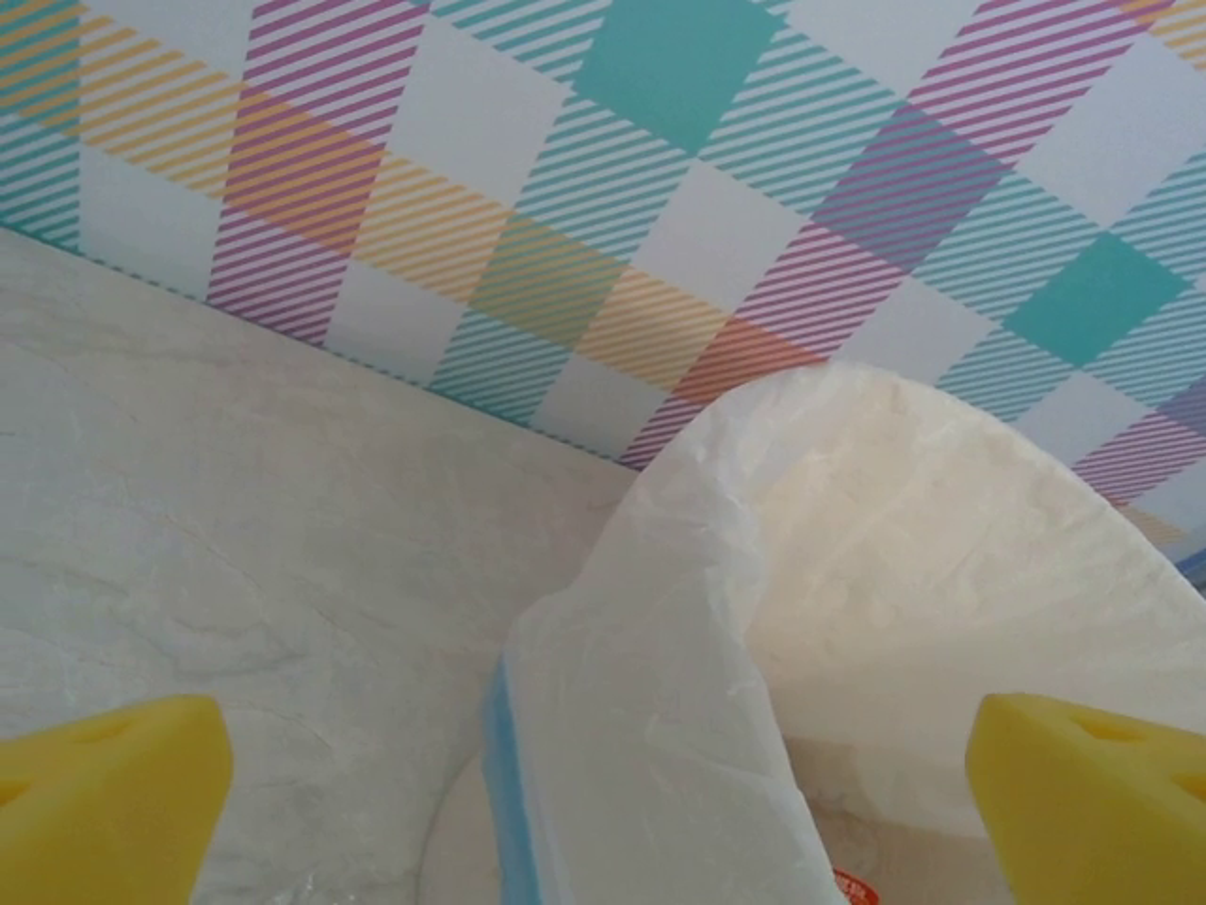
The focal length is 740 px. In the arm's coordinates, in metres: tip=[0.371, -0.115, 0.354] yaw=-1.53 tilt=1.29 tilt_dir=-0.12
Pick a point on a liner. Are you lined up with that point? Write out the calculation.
Liner: pixel (641, 717)
Spot straight below the gripper: below the image
Offset right in the image ≈ 0.035 m
Offset up in the image ≈ 0.030 m
Image right, in the arm's axes = (cos(yaw), sin(yaw)) = (cos(-1.53), sin(-1.53)) = (0.041, -0.999)
Image up, in the arm's axes = (-sin(yaw), cos(yaw)) = (0.999, 0.041)
Move = offset right × image right + offset up × image up = 0.035 × (0.041, -0.999) + 0.030 × (0.999, 0.041) = (0.031, -0.034) m
Target = tip + move = (0.371, -0.115) + (0.031, -0.034) = (0.402, -0.149) m
Length of the move = √(0.031² + (-0.034)²) = 0.046 m
Lined up (within 0.02 m)? 0.046 ≥ 0.02, so no
